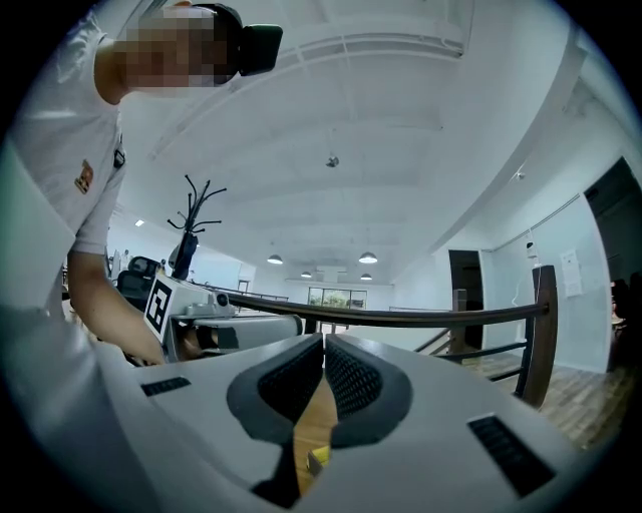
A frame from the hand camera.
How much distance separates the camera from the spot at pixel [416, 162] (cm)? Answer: I'd say 257 cm.
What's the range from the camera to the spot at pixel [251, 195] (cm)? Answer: 406 cm or so.
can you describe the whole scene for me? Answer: a wide fisheye view shows a bright indoor space with white walls and a high white ceiling with hanging lamps. a person in a white t-shirt stands on the left, with their face blurred out, next to a device with a black and white square marker. dark textured gripper jaws are at the bottom, and a railing and doorways are on the right.
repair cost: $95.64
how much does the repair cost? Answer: the repair costs $95.64.
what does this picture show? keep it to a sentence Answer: it's a fisheye view over a gripper's dark jaws, with a person in a white shirt on the left and a big white room with a railing behind.
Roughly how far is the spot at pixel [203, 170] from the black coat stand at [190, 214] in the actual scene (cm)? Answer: approx 382 cm
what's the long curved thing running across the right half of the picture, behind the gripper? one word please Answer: railing
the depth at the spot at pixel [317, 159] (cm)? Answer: The camera is 291 cm from the spot at pixel [317, 159].
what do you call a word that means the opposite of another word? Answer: an antonym
